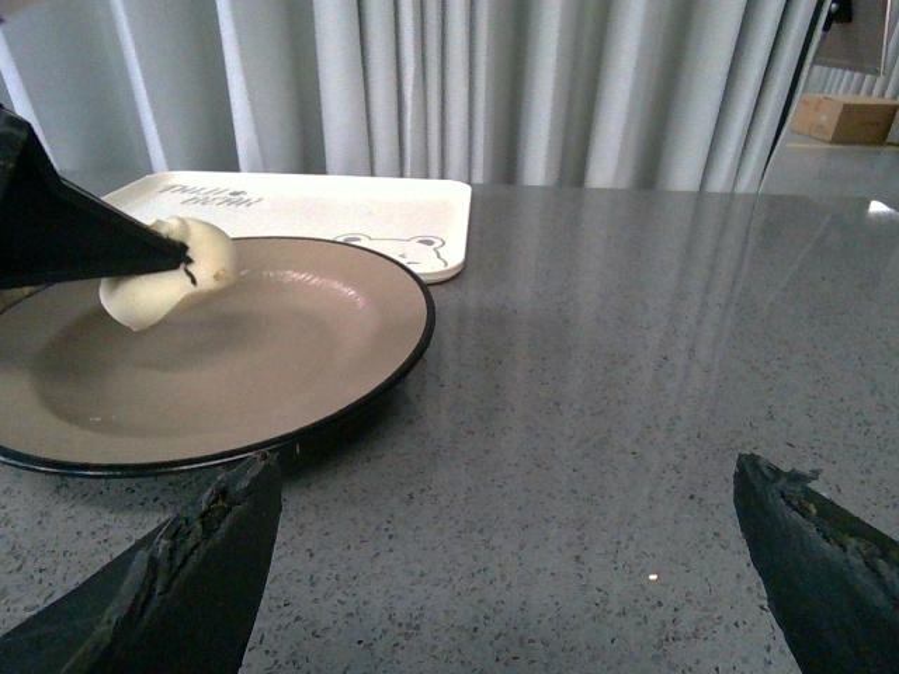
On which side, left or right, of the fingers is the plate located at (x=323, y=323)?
left
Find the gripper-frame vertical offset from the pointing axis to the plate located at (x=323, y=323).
down: 89 mm
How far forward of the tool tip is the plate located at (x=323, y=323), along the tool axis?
223 mm
